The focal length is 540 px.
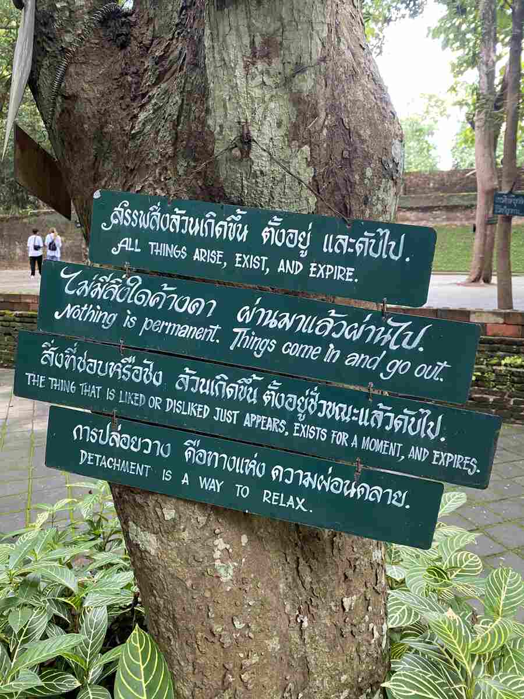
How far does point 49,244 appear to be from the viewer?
1352cm

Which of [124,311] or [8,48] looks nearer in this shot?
[124,311]

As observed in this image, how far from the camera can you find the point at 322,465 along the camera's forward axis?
1282 mm

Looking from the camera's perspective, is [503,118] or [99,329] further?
[503,118]

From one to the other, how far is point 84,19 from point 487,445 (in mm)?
1401

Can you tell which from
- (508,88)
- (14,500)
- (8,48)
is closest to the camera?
(14,500)

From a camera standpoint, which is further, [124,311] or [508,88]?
[508,88]

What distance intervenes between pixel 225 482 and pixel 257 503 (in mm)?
95

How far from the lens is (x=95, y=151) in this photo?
1374 mm

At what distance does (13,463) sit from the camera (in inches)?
169

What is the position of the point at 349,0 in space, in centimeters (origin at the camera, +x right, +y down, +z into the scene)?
(21, -82, 128)

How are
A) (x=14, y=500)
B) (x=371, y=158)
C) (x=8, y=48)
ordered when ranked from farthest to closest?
(x=8, y=48)
(x=14, y=500)
(x=371, y=158)

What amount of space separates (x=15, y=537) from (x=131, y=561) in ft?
6.11

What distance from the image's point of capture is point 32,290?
11711 mm

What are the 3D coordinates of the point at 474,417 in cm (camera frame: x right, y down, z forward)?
(47, 15, 120)

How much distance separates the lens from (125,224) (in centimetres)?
134

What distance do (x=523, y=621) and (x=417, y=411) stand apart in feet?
6.15

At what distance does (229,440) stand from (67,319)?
527mm

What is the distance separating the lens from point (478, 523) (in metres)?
3.39

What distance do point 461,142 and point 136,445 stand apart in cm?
1356

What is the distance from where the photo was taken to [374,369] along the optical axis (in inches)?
49.0

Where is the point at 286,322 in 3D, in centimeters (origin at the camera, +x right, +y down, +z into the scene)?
(6, -6, 127)

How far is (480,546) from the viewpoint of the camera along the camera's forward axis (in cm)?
311
